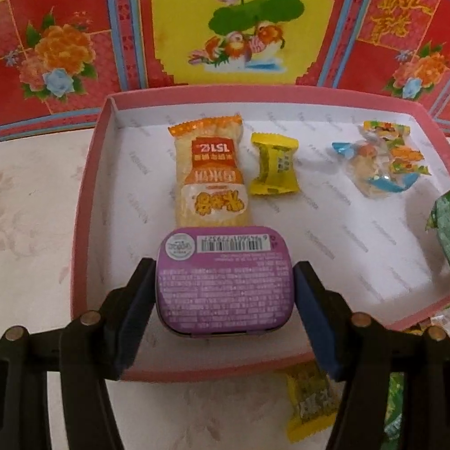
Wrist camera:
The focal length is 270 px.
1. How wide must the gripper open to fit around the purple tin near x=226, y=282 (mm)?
57 mm
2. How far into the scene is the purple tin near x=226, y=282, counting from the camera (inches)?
4.2 in
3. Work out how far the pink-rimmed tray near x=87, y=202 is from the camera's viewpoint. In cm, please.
13.4 cm
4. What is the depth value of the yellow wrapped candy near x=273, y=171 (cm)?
16.5 cm
